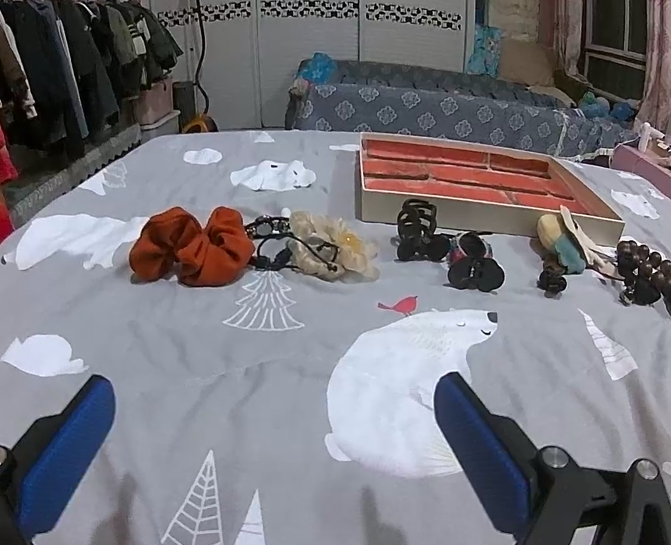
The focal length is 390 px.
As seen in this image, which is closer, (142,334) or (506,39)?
(142,334)

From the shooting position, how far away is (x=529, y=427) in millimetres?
192

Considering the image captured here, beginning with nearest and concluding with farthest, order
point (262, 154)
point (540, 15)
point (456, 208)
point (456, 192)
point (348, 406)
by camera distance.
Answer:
1. point (348, 406)
2. point (456, 208)
3. point (456, 192)
4. point (262, 154)
5. point (540, 15)

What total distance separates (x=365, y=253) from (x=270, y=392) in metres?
0.16

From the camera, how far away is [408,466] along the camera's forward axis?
0.17 meters

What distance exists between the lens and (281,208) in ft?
1.33

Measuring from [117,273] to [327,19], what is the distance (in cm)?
347.3

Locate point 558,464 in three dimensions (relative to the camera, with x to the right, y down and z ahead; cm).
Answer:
(4.9, 4.0, 6.5)

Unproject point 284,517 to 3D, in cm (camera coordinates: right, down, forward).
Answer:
(-1.8, 11.1, 14.9)

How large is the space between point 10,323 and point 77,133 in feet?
5.35

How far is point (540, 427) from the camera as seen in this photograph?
0.19m

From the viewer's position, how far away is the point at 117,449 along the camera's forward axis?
162 mm

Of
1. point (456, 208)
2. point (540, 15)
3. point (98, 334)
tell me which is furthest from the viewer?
point (540, 15)

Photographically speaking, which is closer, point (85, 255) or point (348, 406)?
point (348, 406)

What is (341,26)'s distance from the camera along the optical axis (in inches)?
116.89

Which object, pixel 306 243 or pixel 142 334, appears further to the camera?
pixel 306 243

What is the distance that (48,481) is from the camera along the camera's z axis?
0.06 metres

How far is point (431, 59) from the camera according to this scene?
10.318ft

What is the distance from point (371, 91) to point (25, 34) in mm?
1459

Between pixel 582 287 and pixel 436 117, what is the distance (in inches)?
56.26

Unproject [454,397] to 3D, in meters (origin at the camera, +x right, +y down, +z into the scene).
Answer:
(0.034, 0.035, 0.102)

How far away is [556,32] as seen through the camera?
2.73 m

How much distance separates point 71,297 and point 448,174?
0.49 m
